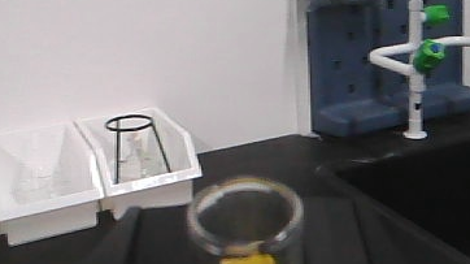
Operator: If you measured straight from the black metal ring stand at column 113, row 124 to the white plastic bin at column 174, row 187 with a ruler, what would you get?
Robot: ~0.193 m
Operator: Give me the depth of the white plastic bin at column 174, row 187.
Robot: ~1.027 m
